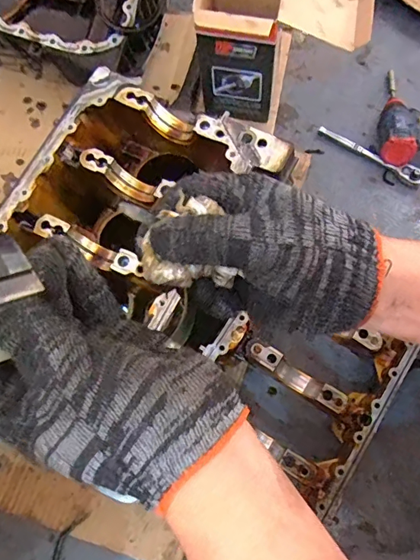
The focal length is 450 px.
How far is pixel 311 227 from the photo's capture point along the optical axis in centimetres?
23.5

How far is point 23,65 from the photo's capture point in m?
0.817

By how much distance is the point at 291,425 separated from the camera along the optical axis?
0.635m

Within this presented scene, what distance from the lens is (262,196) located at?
258 mm

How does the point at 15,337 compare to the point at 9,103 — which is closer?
the point at 15,337

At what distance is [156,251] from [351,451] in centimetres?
41.7

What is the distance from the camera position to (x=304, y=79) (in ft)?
2.784

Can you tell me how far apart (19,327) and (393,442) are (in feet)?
1.937

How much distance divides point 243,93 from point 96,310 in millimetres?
614

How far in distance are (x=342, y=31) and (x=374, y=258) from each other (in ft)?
1.730

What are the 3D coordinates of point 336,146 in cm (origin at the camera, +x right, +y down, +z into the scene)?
(22.2, -23.1, 78.7)

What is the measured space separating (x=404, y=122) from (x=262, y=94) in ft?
0.769

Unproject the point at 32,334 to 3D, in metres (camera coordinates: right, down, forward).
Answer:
(-0.073, 0.023, 0.194)

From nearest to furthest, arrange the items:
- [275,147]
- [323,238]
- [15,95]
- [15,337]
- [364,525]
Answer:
[15,337] < [323,238] < [275,147] < [364,525] < [15,95]

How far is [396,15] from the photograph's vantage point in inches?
33.39

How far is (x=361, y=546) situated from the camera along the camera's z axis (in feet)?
1.881

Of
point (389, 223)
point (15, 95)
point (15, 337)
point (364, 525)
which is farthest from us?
point (15, 95)

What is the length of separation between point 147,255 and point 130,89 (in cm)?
38.9

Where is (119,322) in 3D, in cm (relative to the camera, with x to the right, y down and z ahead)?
(-4.7, 2.3, 24.6)

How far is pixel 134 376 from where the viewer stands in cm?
18.8

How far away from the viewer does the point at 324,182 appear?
2.512 ft

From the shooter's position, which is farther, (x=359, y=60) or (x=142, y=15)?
(x=359, y=60)
